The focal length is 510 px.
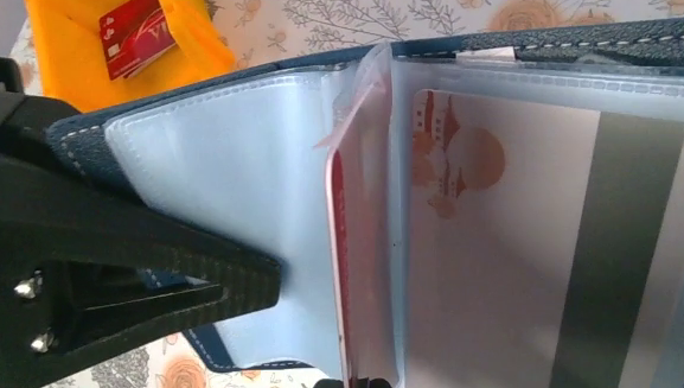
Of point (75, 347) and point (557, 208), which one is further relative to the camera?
point (75, 347)

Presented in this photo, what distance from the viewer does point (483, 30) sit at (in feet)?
1.128

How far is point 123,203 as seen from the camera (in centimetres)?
12.8

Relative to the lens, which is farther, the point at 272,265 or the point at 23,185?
the point at 272,265

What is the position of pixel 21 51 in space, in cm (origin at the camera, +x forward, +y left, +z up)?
(51.9, 32.0, 14.2)

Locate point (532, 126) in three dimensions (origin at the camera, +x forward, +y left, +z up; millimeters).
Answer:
(103, -39, 14)

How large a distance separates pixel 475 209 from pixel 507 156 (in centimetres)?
1.5

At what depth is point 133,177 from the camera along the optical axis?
0.127 m

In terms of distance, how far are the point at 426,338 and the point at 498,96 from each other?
0.066 metres

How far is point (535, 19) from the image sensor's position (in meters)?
0.332

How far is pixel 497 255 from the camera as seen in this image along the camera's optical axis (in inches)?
4.64

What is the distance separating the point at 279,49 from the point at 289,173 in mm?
296

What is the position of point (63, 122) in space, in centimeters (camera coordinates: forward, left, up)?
(11.9, 6.4, 1.6)

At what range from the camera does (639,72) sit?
91mm

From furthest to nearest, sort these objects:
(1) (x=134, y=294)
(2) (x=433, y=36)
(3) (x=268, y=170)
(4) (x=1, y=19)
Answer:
(4) (x=1, y=19) → (2) (x=433, y=36) → (1) (x=134, y=294) → (3) (x=268, y=170)

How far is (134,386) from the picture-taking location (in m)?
0.381

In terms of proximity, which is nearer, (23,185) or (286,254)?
(23,185)

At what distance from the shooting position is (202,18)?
0.382 meters

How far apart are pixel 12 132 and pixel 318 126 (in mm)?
80

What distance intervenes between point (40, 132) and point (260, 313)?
79mm

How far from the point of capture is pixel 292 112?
0.119 metres

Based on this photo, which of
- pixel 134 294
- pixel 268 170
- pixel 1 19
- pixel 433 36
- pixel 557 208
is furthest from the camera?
pixel 1 19

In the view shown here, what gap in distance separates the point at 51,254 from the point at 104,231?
0.013m
